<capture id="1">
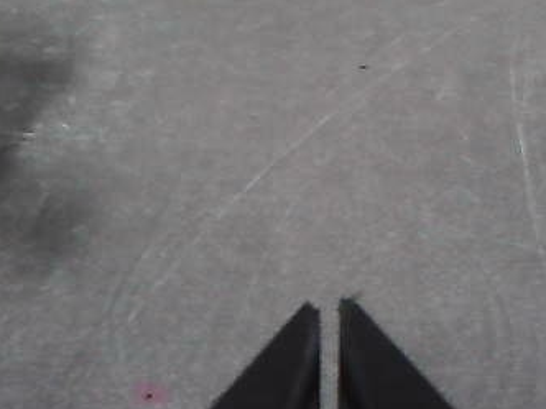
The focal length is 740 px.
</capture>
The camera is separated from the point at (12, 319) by 280 millimetres.
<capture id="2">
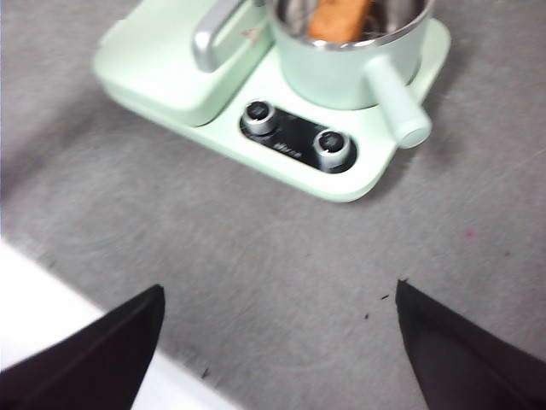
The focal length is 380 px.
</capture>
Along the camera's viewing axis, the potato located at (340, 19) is 355 millimetres out.
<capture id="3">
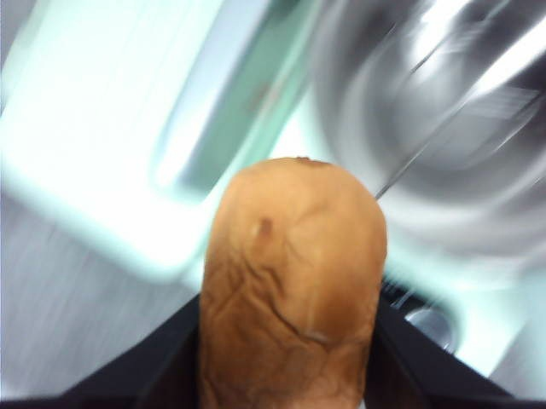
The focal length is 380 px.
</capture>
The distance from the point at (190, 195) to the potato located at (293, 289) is 146 millimetres.
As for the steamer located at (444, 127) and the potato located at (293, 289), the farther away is the steamer.
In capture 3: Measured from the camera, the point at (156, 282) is 325 millimetres away.
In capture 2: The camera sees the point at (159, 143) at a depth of 486 millimetres.
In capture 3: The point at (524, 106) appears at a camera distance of 215 millimetres.
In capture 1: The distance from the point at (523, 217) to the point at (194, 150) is 160 millimetres.
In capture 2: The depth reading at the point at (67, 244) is 441 millimetres.
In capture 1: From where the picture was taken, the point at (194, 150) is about 368 millimetres away.
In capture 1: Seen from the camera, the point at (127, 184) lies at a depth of 344 millimetres.
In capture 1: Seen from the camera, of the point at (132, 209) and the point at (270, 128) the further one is the point at (270, 128).
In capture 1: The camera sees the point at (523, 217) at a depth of 333 millimetres.
